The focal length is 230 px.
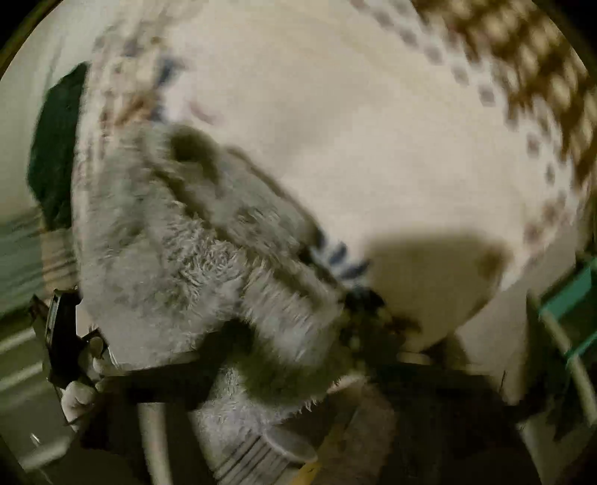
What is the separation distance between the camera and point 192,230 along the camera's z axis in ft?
0.356

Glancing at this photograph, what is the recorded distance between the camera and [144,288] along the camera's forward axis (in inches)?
3.87

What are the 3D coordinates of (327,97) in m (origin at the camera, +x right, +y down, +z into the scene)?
(0.016, -0.085, 0.105)

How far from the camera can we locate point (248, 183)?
13.9 cm

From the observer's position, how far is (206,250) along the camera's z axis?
109 mm

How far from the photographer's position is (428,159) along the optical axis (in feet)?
0.305

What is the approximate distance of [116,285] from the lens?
94 mm

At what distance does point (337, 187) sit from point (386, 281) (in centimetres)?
5.9

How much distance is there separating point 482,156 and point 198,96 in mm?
208

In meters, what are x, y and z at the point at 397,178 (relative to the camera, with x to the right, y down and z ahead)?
(0.050, -0.038, 0.104)

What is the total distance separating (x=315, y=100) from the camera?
109mm

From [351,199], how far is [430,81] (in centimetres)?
8.2

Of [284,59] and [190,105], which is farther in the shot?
[190,105]

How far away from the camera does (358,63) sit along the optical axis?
0.089 metres

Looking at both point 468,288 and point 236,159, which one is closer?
point 468,288

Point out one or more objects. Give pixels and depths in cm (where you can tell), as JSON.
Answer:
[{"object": "pants", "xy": [168, 243], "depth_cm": 10.5}, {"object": "dark garment", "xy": [52, 149]}]

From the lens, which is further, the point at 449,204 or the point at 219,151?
the point at 219,151

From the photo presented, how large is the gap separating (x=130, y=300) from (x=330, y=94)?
0.155 metres
